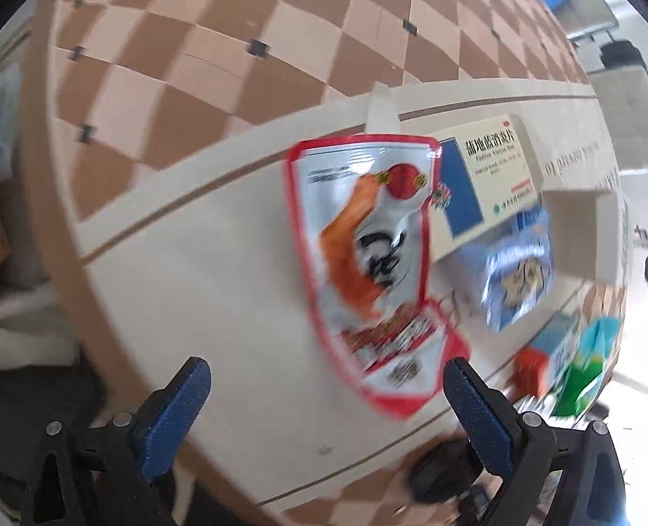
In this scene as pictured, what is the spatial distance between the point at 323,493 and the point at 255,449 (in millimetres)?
84

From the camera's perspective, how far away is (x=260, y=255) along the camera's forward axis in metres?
0.18

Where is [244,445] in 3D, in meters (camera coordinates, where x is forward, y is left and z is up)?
(0.186, 0.063, -0.144)

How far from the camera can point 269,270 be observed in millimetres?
182

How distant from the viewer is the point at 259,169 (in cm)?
17.7

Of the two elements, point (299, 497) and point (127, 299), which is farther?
point (299, 497)

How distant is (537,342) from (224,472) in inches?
14.25

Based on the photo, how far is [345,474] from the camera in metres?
0.21

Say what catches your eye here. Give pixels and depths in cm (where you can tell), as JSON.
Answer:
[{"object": "blue wrapper", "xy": [517, 272], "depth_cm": 20.4}, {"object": "red-edged snack pouch", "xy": [369, 258]}, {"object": "blue-and-white medicine box", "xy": [481, 184]}]

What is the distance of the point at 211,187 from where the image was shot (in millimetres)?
169

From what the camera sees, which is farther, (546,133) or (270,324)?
(546,133)

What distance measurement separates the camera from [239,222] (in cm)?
17.5

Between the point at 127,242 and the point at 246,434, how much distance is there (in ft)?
0.54

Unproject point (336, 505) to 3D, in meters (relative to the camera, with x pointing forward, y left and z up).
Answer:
(0.203, -0.012, -0.236)

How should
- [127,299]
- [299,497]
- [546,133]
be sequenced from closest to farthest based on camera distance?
[127,299], [299,497], [546,133]

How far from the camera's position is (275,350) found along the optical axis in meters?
0.19

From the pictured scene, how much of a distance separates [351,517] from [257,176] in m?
0.33

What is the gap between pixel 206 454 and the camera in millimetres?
176
